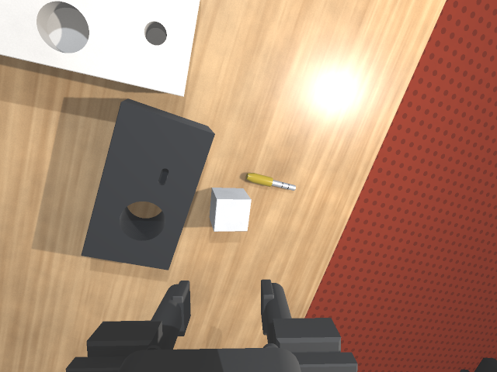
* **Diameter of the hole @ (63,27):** 3.1cm
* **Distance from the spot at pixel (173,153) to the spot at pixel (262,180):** 10.3cm
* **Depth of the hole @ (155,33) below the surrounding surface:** 2.9cm
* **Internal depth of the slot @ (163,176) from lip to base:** 0.5cm
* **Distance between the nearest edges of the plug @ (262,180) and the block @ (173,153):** 5.4cm
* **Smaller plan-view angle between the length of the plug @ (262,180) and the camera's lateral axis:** 18°
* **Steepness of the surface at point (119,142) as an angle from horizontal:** 0°
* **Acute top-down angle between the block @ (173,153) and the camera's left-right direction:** 69°
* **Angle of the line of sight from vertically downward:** 24°
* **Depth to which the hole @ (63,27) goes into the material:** 1.9cm
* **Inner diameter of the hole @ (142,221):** 3.7cm
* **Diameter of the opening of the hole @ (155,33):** 1.5cm
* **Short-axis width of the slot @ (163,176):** 0.6cm
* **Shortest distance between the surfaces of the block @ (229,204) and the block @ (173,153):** 2.4cm
